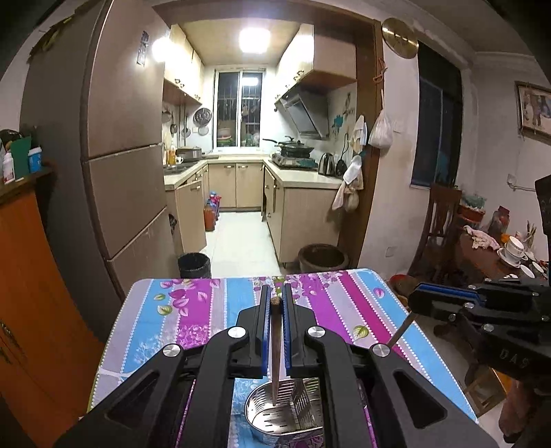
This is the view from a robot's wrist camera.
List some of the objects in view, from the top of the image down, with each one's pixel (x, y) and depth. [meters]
1. range hood: [308, 111], 1.812 m
2. white plastic bag: [381, 136], 1.101 m
3. electric kettle: [326, 164], 1.774 m
4. white plastic bag: [351, 203], 1.407 m
5. wooden chair: [433, 255], 1.479 m
6. black trash bin: [314, 258], 1.676 m
7. black trash bin: [191, 265], 1.548 m

